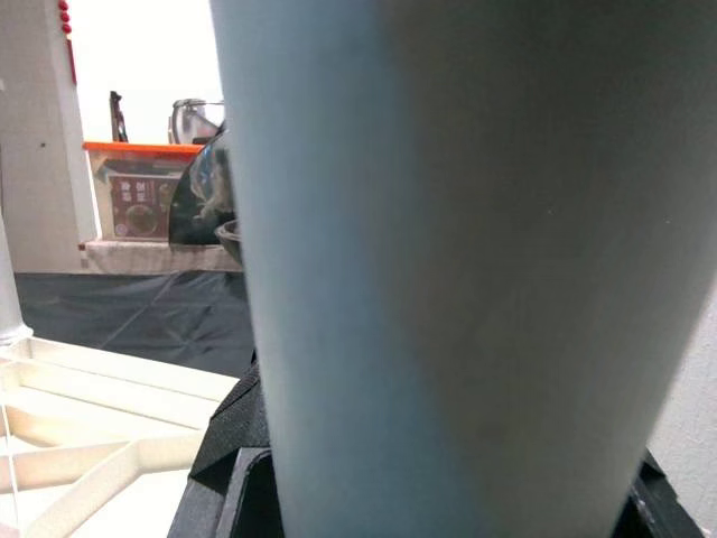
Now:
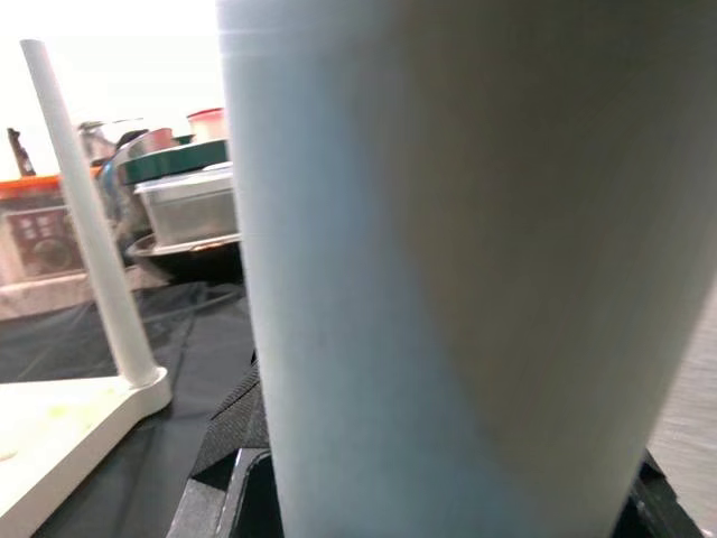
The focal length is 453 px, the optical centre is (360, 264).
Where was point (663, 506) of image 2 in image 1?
on the gripper
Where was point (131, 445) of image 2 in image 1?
hidden
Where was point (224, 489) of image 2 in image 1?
on the gripper
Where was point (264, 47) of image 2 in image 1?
moved
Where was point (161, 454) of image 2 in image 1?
hidden
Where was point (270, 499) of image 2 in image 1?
on the gripper
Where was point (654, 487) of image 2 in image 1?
on the gripper
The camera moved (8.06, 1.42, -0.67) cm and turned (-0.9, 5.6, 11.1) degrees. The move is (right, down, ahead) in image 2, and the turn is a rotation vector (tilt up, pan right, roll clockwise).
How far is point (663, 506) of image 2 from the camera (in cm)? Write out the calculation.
Same point in image 1: it moves with the camera, so can't triangulate
Depth ≈ 6.4 cm
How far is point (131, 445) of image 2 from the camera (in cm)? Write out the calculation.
Same point in image 1: hidden, so can't triangulate
Depth ≈ 43.5 cm
